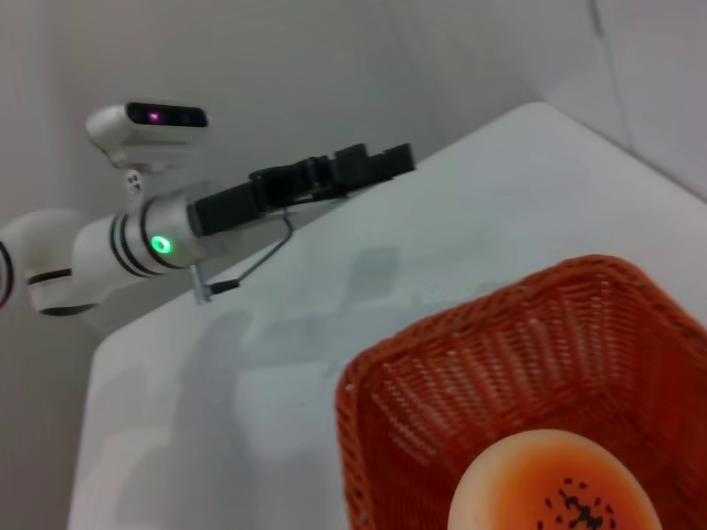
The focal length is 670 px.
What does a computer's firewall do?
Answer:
Filters network traffic
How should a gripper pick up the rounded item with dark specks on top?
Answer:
Gently, around its sides
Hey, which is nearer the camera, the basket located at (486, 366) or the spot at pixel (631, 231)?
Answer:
basket located at (486, 366)
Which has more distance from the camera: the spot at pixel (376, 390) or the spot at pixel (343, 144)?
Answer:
spot at pixel (343, 144)
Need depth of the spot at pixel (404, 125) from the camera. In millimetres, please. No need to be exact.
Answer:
944
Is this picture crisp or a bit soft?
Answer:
A bit soft and blurry
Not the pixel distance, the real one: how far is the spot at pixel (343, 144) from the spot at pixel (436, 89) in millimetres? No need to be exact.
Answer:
149
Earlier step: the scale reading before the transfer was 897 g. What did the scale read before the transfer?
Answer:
The scale read 897 g before the transfer.
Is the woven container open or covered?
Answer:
Open
